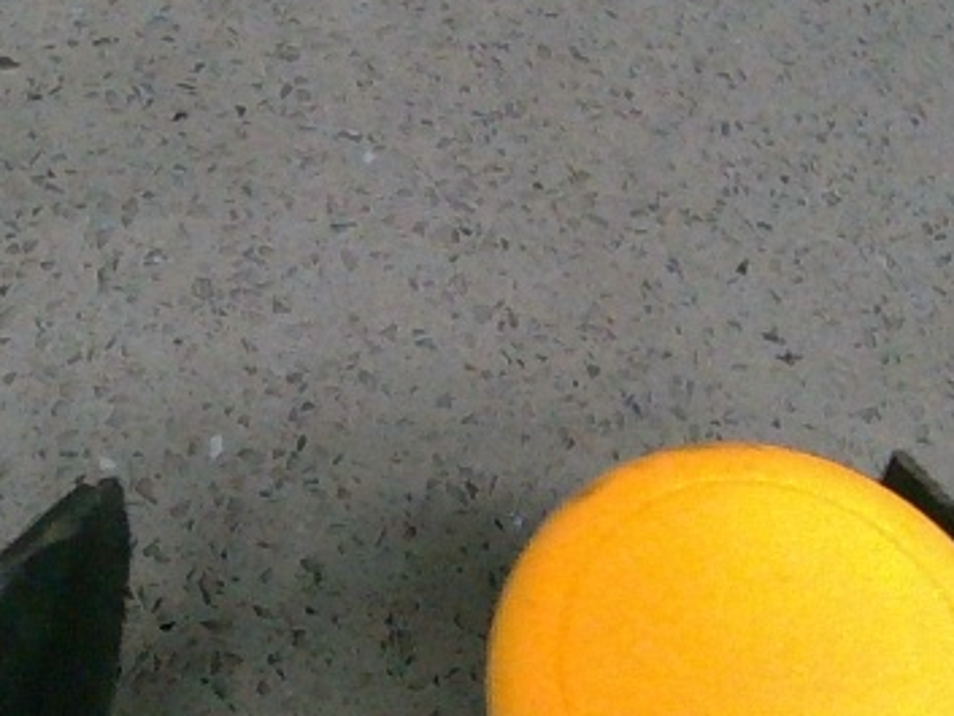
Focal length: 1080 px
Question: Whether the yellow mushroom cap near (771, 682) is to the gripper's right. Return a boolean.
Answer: True

